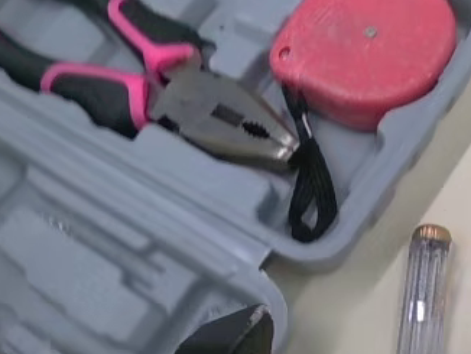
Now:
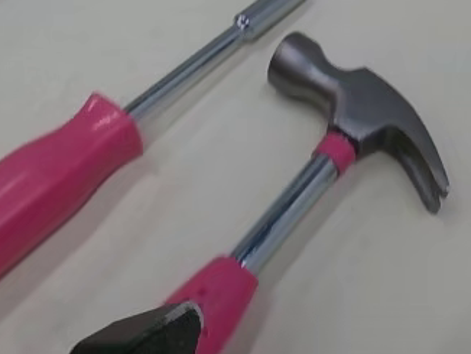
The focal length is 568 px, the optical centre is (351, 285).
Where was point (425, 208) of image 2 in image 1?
out of view
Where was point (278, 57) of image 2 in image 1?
out of view
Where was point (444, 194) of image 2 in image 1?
out of view
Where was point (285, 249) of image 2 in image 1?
out of view
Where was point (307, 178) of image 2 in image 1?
out of view
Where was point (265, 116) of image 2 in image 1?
out of view
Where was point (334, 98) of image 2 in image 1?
out of view
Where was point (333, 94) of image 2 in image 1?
out of view
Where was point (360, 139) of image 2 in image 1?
out of view
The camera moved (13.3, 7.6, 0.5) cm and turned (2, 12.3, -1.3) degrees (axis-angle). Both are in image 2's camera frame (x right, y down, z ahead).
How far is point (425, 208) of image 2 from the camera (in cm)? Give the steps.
In image 1: out of view, so can't triangulate
Estimated depth: about 18.3 cm
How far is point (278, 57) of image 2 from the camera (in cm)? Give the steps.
In image 1: out of view, so can't triangulate
Estimated depth: about 18.5 cm
